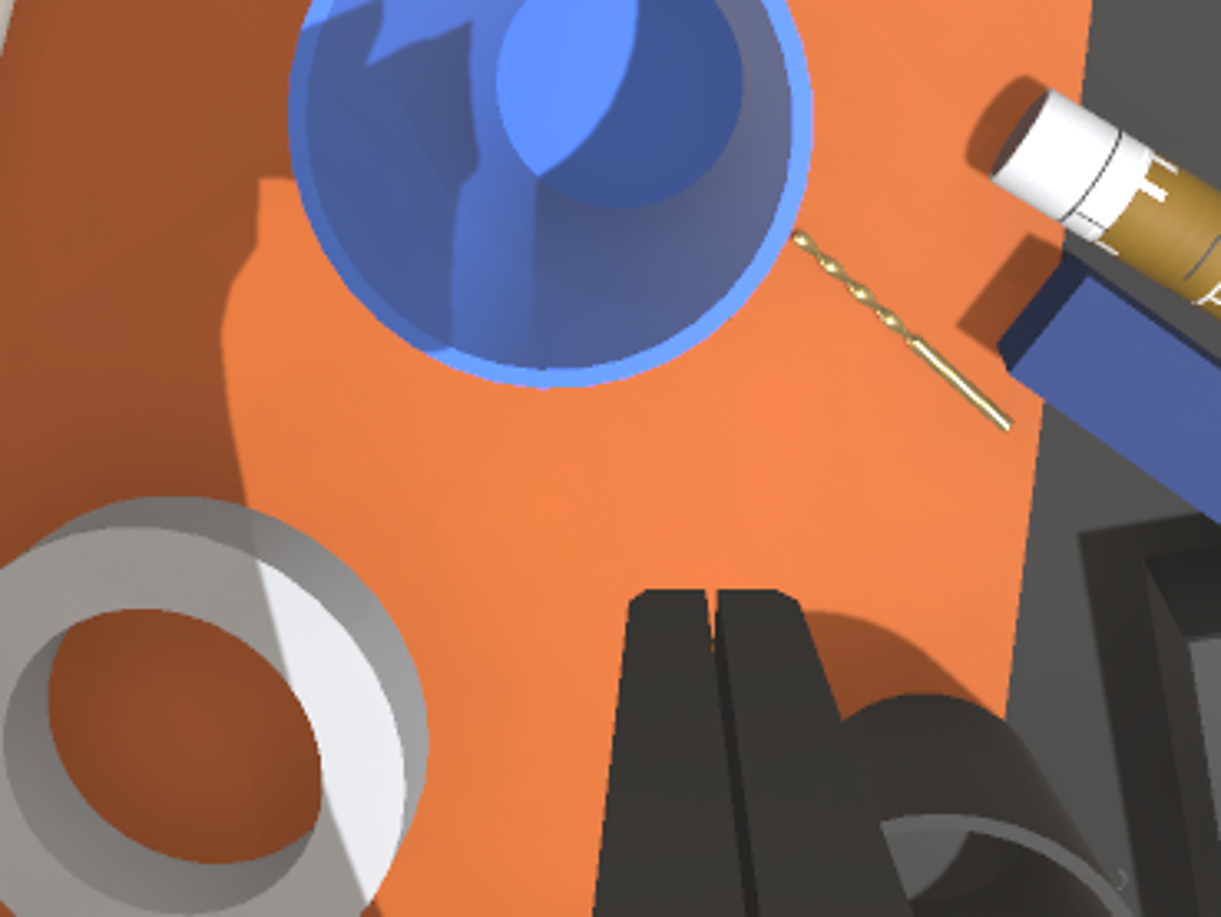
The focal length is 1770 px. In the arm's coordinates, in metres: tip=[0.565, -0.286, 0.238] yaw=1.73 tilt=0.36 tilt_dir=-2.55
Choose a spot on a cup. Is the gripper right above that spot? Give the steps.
Cup: at (550, 117)
Where the gripper would land: (782, 231)
Gap right in the picture ≈ -0.050 m
Gap up in the picture ≈ 0.008 m
Picture right, in the arm's axes = (cos(yaw), sin(yaw)) = (cos(1.73), sin(1.73)) = (-0.159, 0.987)
Picture up, in the arm's axes = (-sin(yaw), cos(yaw)) = (-0.987, -0.159)
Move = gap right × picture right + gap up × picture up = -0.050 × (-0.159, 0.987) + 0.008 × (-0.987, -0.159) = (0.000, -0.051) m
Goal = tip + move = (0.565, -0.286) + (0.000, -0.051) = (0.565, -0.337) m
Distance to move = √(0.000² + (-0.051)²) = 0.051 m
Lined up (within 0.02 m)? 0.051 ≥ 0.02, so no
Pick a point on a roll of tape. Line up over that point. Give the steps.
Roll of tape: at (84, 852)
Where the gripper would land: (782, 231)
Gap right in the picture ≈ -0.161 m
Gap up in the picture ≈ -0.166 m
Picture right, in the arm's axes = (cos(yaw), sin(yaw)) = (cos(1.73), sin(1.73)) = (-0.159, 0.987)
Picture up, in the arm's axes = (-sin(yaw), cos(yaw)) = (-0.987, -0.159)
Move = gap right × picture right + gap up × picture up = -0.161 × (-0.159, 0.987) + (-0.166) × (-0.987, -0.159) = (0.189, -0.133) m
Goal = tip + move = (0.565, -0.286) + (0.189, -0.133) = (0.754, -0.419) m
Distance to move = √(0.189² + (-0.133)²) = 0.231 m
Already lined up (within 0.02 m)? 0.231 ≥ 0.02, so no
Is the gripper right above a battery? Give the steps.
Battery: at (1173, 226)
Where the gripper would land: (782, 231)
Gap right in the picture ≈ 0.072 m
Gap up in the picture ≈ -0.010 m
Picture right, in the arm's axes = (cos(yaw), sin(yaw)) = (cos(1.73), sin(1.73)) = (-0.159, 0.987)
Picture up, in the arm's axes = (-sin(yaw), cos(yaw)) = (-0.987, -0.159)
Move = gap right × picture right + gap up × picture up = 0.072 × (-0.159, 0.987) + (-0.010) × (-0.987, -0.159) = (-0.002, 0.073) m
Goal = tip + move = (0.565, -0.286) + (-0.002, 0.073) = (0.563, -0.213) m
Distance to move = √((-0.002)² + 0.073²) = 0.073 m
Lined up (within 0.02 m)? 0.073 ≥ 0.02, so no
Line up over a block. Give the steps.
Block: at (1173, 408)
Where the gripper would land: (782, 231)
Gap right in the picture ≈ 0.074 m
Gap up in the picture ≈ -0.043 m
Picture right, in the arm's axes = (cos(yaw), sin(yaw)) = (cos(1.73), sin(1.73)) = (-0.159, 0.987)
Picture up, in the arm's axes = (-sin(yaw), cos(yaw)) = (-0.987, -0.159)
Move = gap right × picture right + gap up × picture up = 0.074 × (-0.159, 0.987) + (-0.043) × (-0.987, -0.159) = (0.031, 0.080) m
Goal = tip + move = (0.565, -0.286) + (0.031, 0.080) = (0.596, -0.206) m
Distance to move = √(0.031² + 0.080²) = 0.086 m
Already lined up (within 0.02 m)? 0.086 ≥ 0.02, so no
